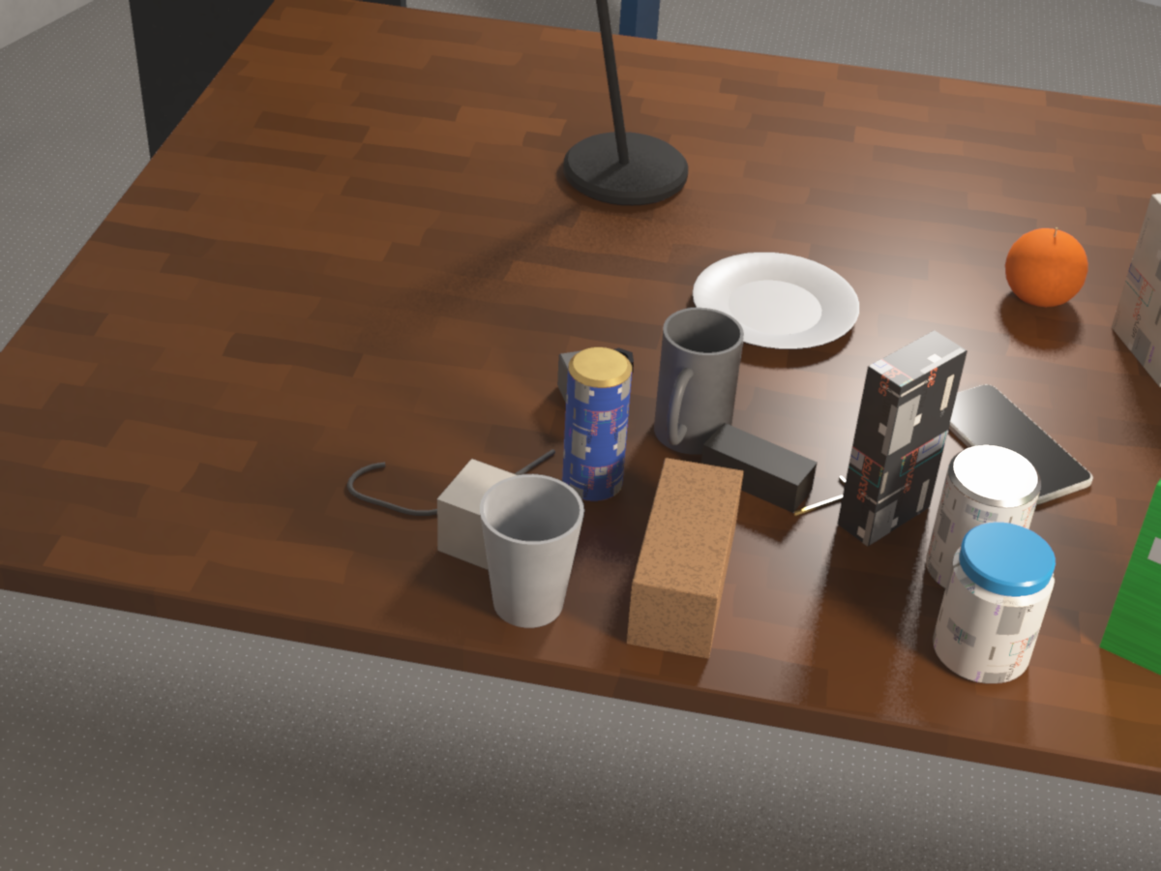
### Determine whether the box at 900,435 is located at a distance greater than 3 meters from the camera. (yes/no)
No

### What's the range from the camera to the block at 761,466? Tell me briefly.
Roughly 1.46 meters from the viewpoint.

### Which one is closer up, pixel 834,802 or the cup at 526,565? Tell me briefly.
The cup at 526,565 is nearer the lens.

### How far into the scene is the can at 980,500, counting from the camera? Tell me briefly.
Looks like 1.32 meters.

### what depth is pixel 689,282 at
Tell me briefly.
That's 1.73 meters.

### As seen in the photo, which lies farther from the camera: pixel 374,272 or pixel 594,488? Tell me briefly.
The more distant is pixel 374,272.

